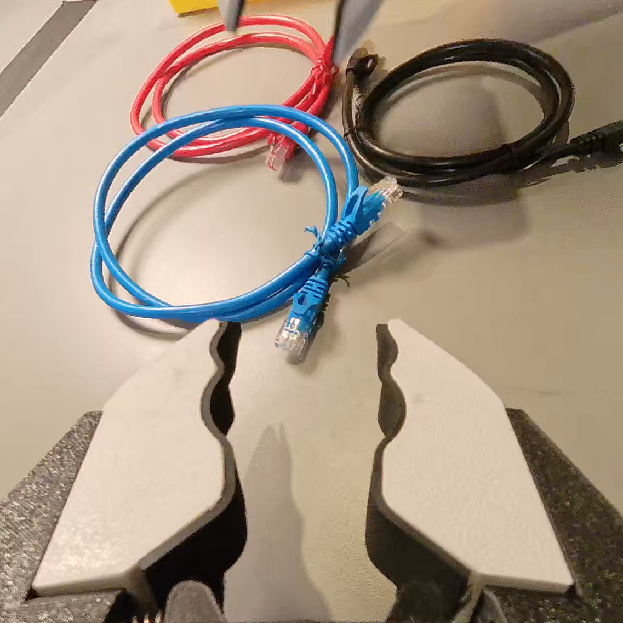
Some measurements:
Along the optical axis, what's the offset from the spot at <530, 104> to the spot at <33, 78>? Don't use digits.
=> Sixteen centimetres.
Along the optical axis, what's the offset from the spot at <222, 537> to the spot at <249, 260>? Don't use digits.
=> Seventeen centimetres.
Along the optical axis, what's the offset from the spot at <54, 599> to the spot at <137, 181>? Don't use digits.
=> Twenty-two centimetres.
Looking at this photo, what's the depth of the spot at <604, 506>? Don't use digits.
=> Seven centimetres.
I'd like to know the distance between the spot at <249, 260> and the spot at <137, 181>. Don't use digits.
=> Nine centimetres.
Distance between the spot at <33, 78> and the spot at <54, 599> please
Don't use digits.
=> Forty-nine centimetres.
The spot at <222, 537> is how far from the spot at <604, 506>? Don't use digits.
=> Six centimetres.
